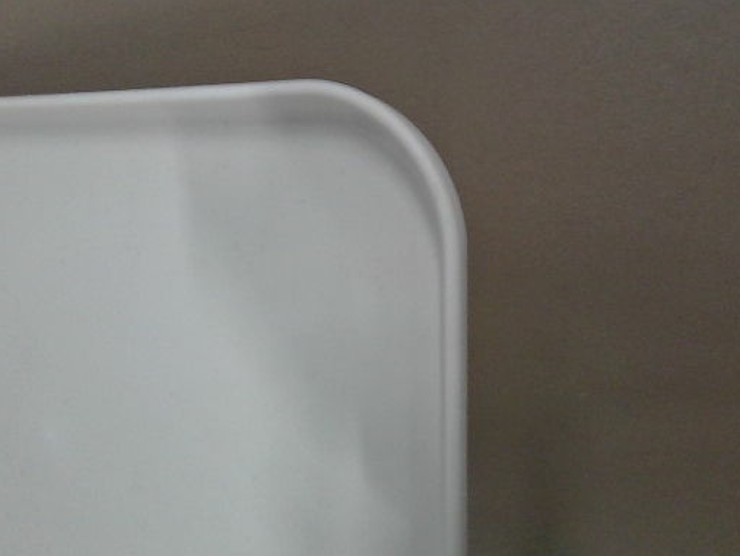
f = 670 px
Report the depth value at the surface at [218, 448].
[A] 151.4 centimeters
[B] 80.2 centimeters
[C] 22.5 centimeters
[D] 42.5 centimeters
C
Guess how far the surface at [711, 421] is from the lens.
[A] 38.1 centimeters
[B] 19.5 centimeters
B
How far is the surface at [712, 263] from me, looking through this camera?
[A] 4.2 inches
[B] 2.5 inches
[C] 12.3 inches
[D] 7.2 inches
D
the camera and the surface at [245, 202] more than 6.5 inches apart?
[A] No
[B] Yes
B
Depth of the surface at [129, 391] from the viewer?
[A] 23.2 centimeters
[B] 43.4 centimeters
A
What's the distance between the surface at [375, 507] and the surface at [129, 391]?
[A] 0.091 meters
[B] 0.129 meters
A
